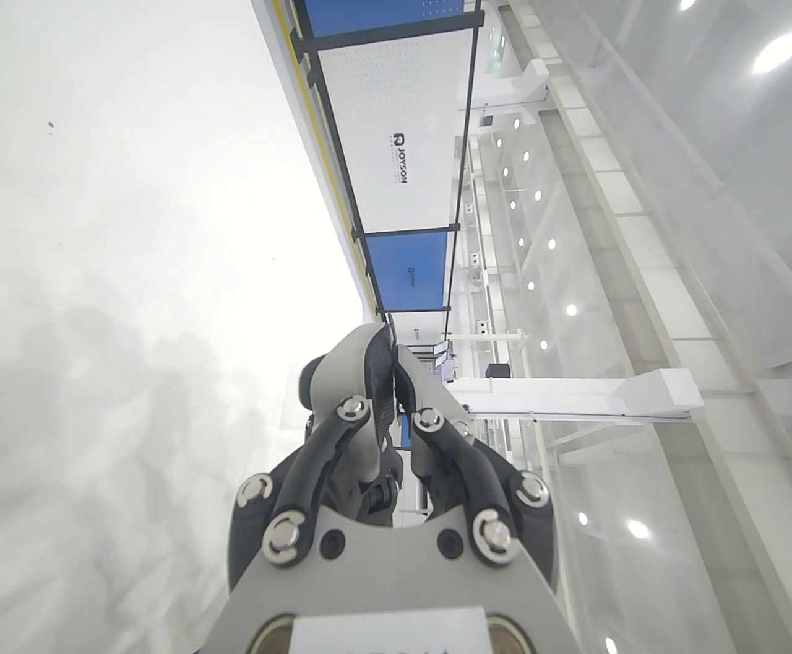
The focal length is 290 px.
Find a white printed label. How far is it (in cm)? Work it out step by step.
Pixel: (441, 630)
Opposite edges: (292, 630), (487, 630)
Apparent size = 487 − 292 = 195 px
Real size ≈ 3.2 cm
Distance from the camera = focal length × real size / apparent size = 290 × 3.2 / 195 = 4.8 cm
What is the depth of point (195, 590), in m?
0.226
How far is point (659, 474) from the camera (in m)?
2.412
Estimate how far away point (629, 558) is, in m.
2.598
